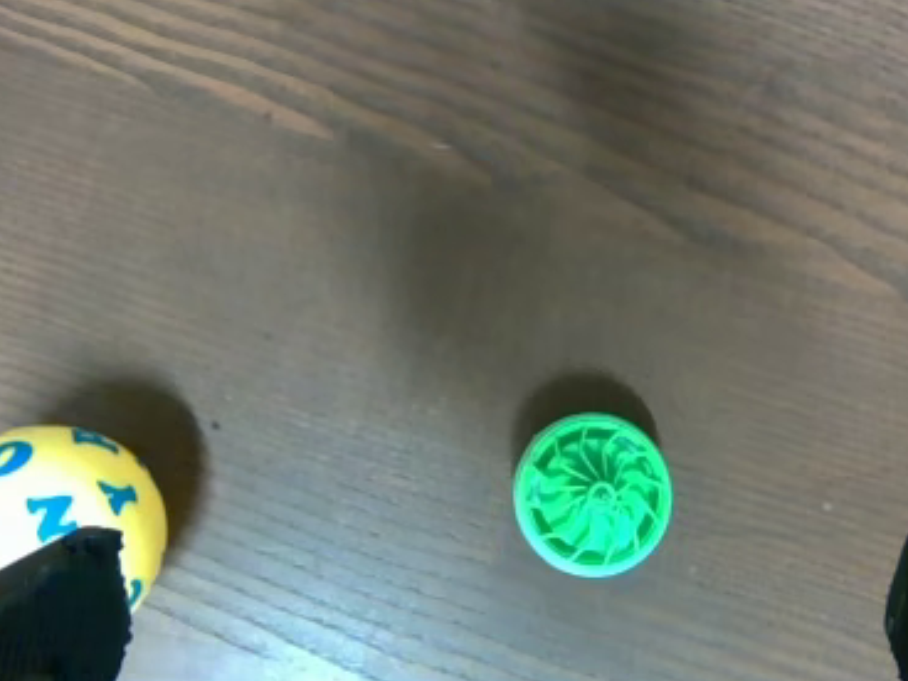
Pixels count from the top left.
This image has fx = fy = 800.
distance camera the green disc seen at <593, 484>
[1] 0.95 m
[2] 0.26 m
[3] 0.49 m
[2] 0.26 m
How far left/right must the TCP travel to sit in line with the green disc seen at <593, 484>?
[1] right by 0.03 m
[2] left by 0.03 m
[1] right by 0.03 m
After a 0.2 m push forward along its pointing axis, is the end effector still shy of the yellow ball seen at <50, 482>?
[1] No
[2] Yes
[1] No
How far sideways must you move the gripper to be aligned with the yellow ball seen at <50, 482>?
[1] left by 0.12 m
[2] right by 0.12 m
[1] left by 0.12 m
